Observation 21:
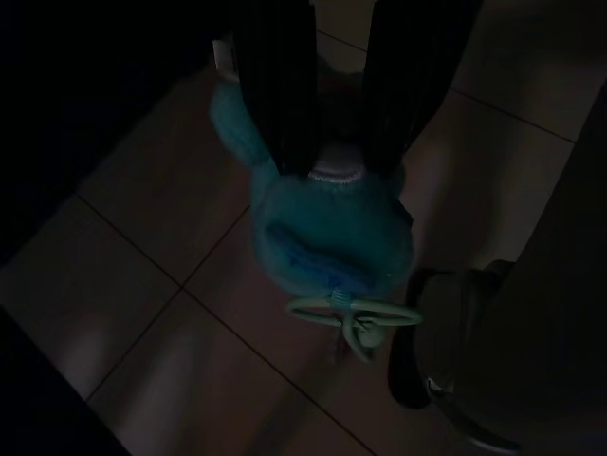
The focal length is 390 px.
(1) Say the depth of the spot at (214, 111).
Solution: 100 millimetres.
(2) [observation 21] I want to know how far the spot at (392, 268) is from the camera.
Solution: 103 millimetres.
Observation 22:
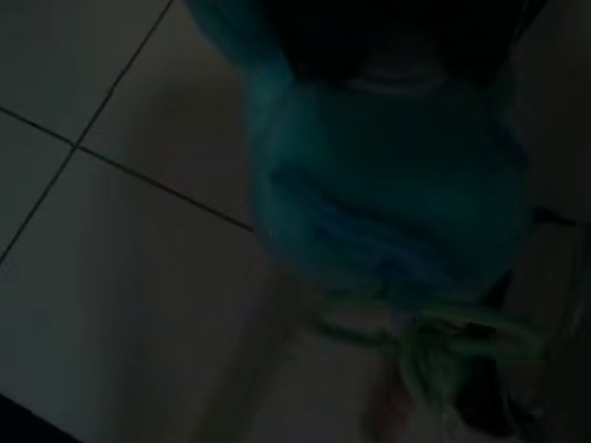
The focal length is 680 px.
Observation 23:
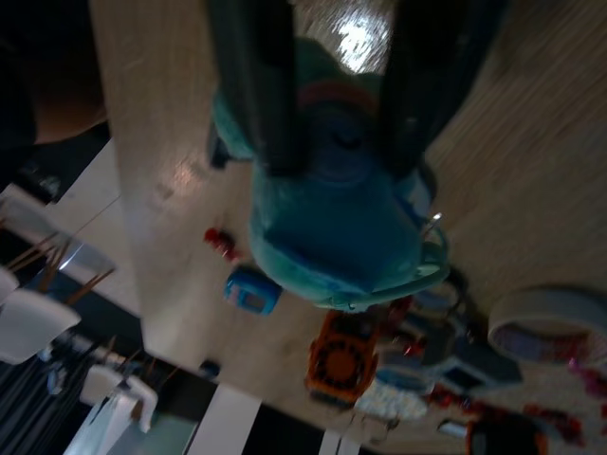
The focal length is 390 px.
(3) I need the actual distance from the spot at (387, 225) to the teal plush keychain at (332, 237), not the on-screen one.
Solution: 15 millimetres.
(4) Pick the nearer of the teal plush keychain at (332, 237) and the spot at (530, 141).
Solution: The teal plush keychain at (332, 237).
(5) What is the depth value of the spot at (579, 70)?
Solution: 181 millimetres.
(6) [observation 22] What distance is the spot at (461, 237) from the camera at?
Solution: 97 millimetres.
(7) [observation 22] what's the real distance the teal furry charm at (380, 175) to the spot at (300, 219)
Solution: 13 millimetres.
